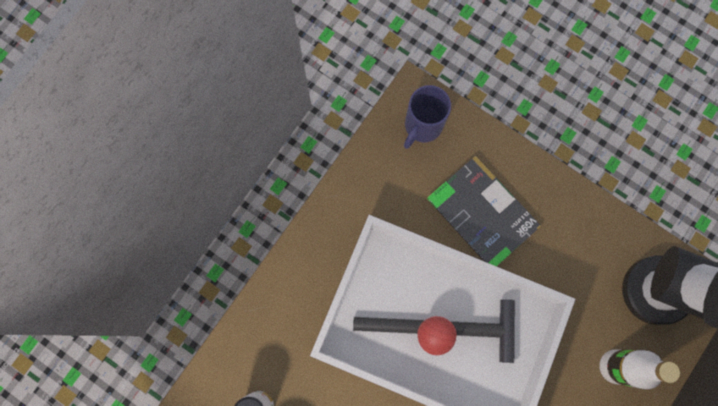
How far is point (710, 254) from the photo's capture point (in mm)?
2240

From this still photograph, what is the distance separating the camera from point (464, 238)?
1.39 meters

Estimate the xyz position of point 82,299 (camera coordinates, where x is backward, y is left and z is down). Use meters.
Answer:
(-1.568, 0.571, 0.200)

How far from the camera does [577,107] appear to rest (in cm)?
231.7

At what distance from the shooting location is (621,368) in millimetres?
1240

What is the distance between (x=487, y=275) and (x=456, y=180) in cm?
18.1

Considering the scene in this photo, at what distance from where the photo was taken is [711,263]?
1.19 metres

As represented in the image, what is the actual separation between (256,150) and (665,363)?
1244 millimetres

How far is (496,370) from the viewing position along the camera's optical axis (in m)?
1.34

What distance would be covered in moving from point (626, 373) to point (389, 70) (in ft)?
4.44

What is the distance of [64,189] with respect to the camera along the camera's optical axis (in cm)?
119.5

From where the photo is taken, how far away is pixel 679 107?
231.9cm

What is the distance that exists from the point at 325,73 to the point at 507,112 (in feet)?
1.87

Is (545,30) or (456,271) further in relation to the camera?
(545,30)

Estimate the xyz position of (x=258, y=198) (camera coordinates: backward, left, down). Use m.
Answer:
(-2.263, 0.299, -0.014)

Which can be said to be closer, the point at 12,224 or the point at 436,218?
the point at 12,224

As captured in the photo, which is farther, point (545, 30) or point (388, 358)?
point (545, 30)

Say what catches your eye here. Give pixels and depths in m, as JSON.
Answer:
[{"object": "mug", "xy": [427, 111], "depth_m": 1.425}, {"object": "hammer", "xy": [461, 328], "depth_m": 1.330}]
